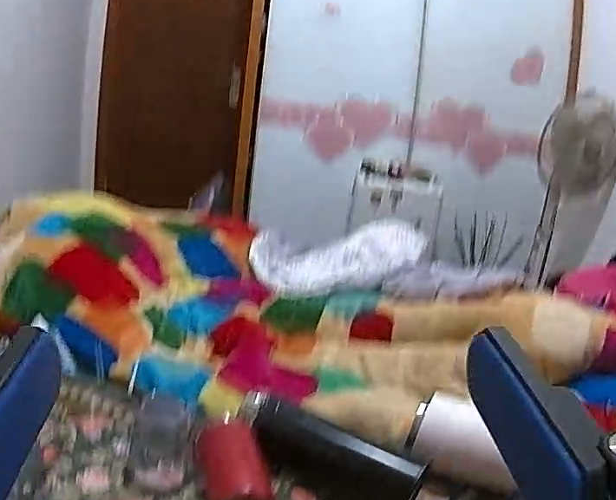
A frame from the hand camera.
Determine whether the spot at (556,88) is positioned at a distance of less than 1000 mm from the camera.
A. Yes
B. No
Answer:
B
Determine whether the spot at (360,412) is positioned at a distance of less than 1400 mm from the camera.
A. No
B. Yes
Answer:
B
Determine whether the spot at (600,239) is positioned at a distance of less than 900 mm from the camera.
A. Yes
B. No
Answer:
B
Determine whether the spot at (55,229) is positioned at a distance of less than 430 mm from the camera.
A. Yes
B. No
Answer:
B
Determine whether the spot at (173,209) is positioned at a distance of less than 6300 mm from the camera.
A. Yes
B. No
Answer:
A
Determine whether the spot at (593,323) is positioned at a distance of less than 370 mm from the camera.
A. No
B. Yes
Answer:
A
